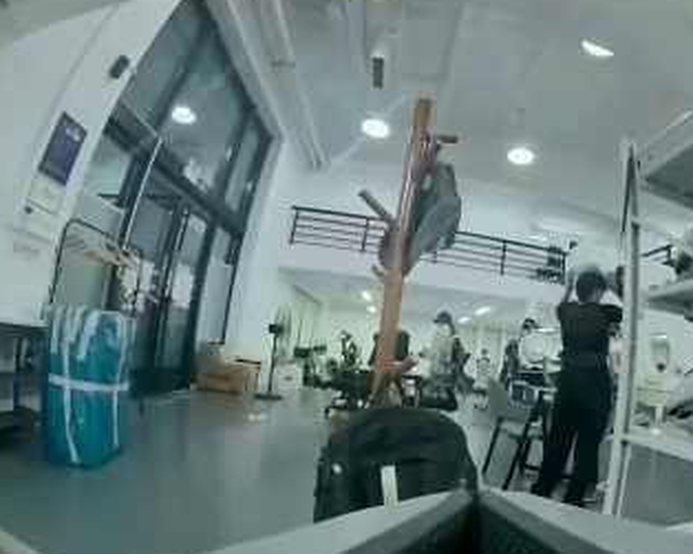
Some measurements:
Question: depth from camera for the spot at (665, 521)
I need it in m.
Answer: Its depth is about 0.973 meters.

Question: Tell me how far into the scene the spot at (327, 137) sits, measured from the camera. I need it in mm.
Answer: Roughly 6591 millimeters from the viewpoint.

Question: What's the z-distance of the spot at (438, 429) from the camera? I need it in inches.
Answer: It's roughly 19.6 inches from the lens.

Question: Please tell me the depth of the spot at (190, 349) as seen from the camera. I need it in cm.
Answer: Maybe 466.8 centimeters.

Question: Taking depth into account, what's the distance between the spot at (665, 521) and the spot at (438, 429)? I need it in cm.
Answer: Estimated: 200.2 centimeters.

